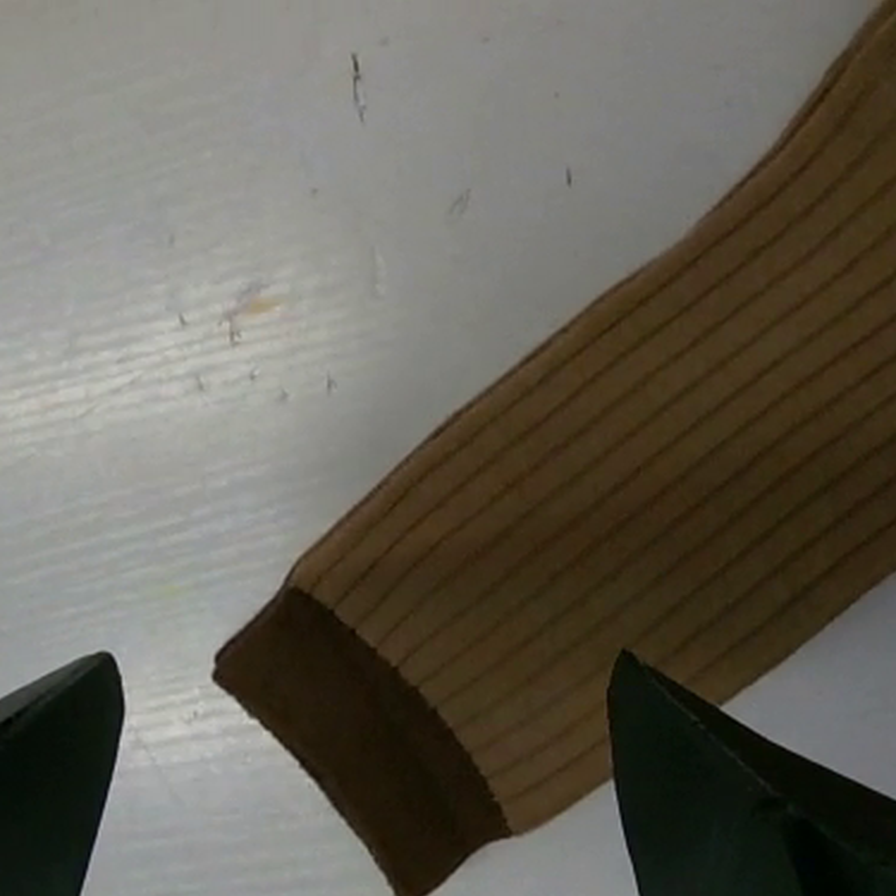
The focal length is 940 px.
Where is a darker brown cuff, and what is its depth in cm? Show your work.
Position in the image: (378, 749)
Opposite edges: (258, 615), (462, 858)
Size in pixels = sqrt((462 - 258)^2 + (858 - 615)^2) = 317 px
Real size: about 6.8 cm
Depth = focal length * real size / size in pixels = 940 * 6.8 / 317 = 20.2 cm
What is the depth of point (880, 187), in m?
0.150
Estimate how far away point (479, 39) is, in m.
0.165
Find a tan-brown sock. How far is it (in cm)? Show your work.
Position in the image: (887, 342)
Opposite edges: (616, 289), (886, 574)
Size in pixels = sqrt((886 - 616)^2 + (574 - 289)^2) = 393 px
Real size: about 7.0 cm
Depth = focal length * real size / size in pixels = 940 * 7.0 / 393 = 16.7 cm
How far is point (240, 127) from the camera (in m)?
0.177
